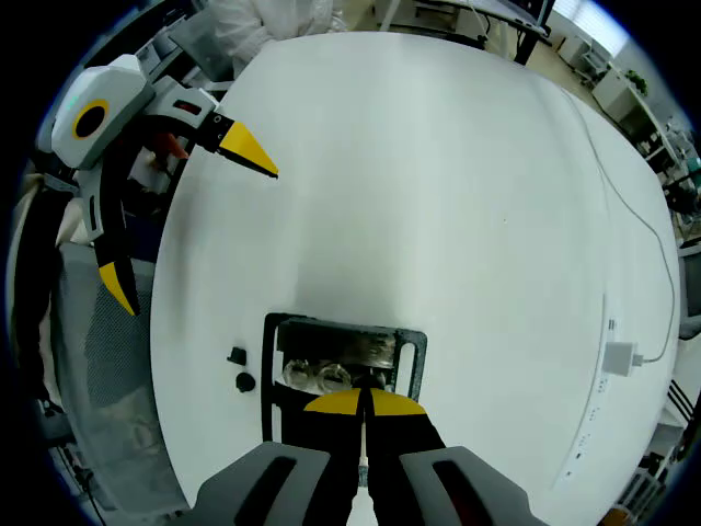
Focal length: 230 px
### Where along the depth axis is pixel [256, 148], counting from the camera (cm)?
11.9 cm from the camera.

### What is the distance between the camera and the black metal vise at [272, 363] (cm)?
Estimated at 18.2 cm.

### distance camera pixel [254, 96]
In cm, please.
Around 23.3 cm.

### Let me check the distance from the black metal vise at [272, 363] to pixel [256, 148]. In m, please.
About 0.168 m.

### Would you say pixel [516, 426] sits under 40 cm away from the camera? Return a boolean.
true

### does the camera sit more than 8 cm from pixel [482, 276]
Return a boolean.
true

